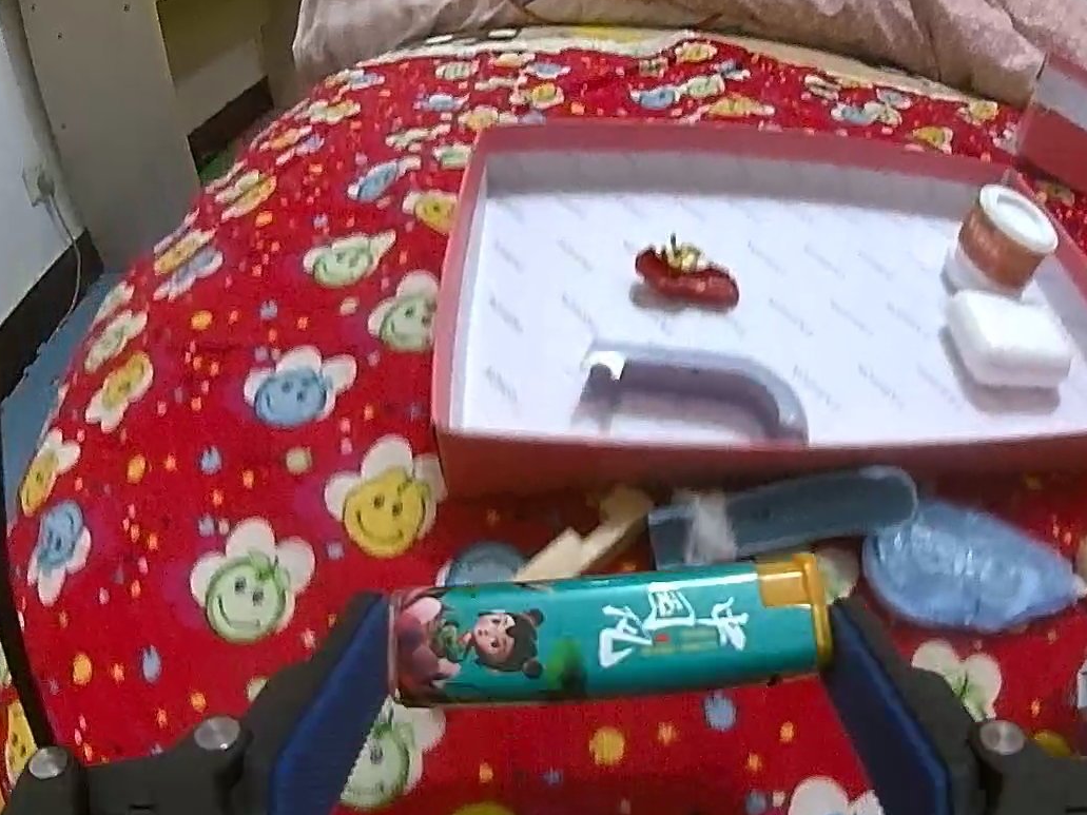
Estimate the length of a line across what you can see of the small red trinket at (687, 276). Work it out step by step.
Actual size ≈ 4.2 cm
Endpoints: (636, 256), (738, 297)
Size in pixels = √((738 - 636)² + (297 - 256)²) = 110 px
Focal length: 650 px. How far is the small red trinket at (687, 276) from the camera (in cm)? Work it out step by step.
Depth = focal length · actual size / size in pixels = 650 · 4.2 / 110 = 24.8 cm
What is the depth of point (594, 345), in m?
0.205
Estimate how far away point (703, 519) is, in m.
0.171
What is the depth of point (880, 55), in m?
0.626
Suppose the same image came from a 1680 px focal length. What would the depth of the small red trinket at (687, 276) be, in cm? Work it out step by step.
Depth = focal length · actual size / size in pixels = 1680 · 4.2 / 110 = 64.1 cm
